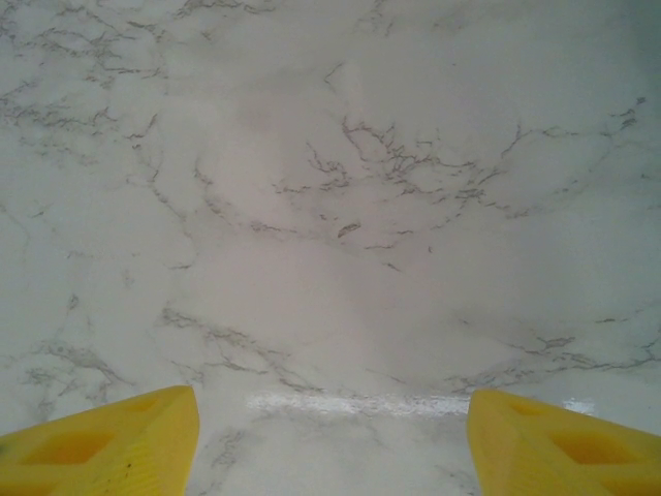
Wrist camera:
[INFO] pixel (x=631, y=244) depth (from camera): 20.2 cm
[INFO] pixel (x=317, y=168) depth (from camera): 24.0 cm
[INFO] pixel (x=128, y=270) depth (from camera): 29.0 cm
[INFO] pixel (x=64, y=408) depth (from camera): 33.0 cm
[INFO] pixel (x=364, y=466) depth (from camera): 26.2 cm
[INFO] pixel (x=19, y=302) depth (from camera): 32.5 cm
